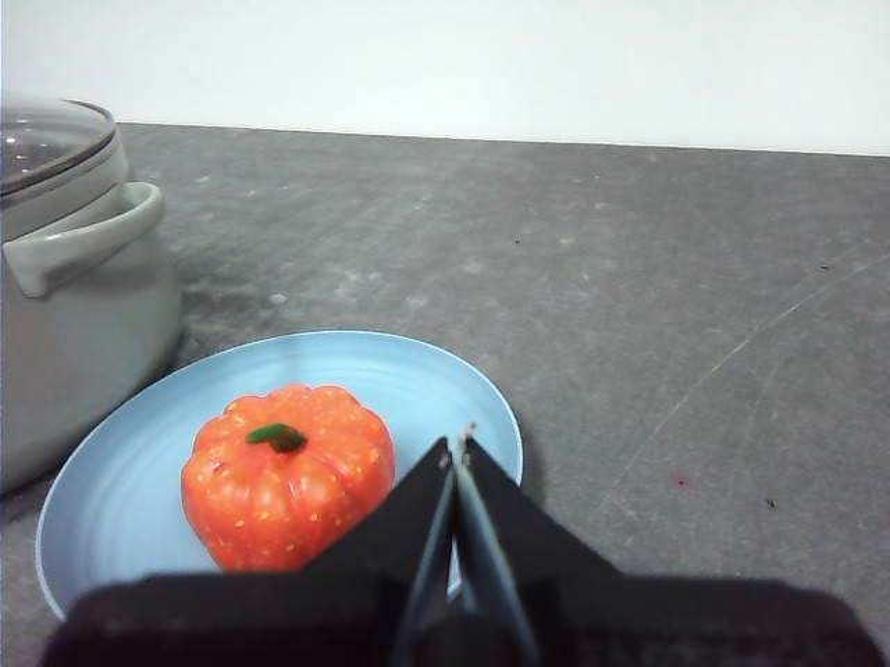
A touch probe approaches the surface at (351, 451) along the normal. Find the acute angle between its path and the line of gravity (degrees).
22
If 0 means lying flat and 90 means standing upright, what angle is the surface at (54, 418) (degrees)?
87
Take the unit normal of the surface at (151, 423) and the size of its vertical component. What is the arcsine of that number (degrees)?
43
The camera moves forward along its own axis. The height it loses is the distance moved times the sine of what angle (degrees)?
33
